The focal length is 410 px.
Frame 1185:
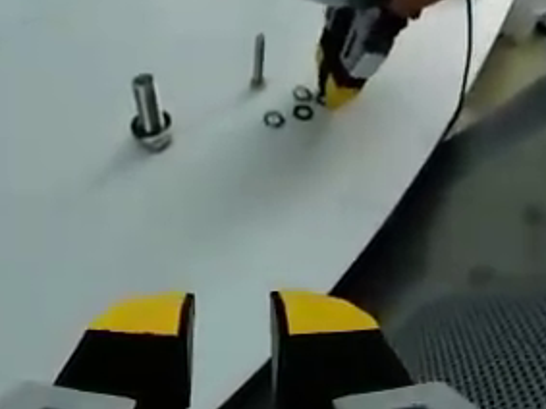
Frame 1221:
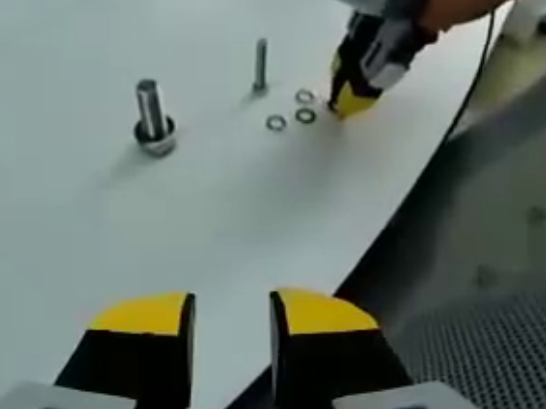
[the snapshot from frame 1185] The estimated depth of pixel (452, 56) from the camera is 44.7 centimeters.
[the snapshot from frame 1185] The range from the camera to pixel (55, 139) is 33.2 centimeters.
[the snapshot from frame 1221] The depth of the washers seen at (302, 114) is 38.0 centimeters.
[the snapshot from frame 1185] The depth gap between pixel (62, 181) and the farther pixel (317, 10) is 15.9 centimeters.
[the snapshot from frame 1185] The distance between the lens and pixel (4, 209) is 29.0 centimeters.
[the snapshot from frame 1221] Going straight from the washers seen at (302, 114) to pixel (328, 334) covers 30.9 centimeters.
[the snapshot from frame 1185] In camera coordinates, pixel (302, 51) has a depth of 42.4 centimeters.
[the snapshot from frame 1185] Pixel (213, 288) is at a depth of 28.4 centimeters.
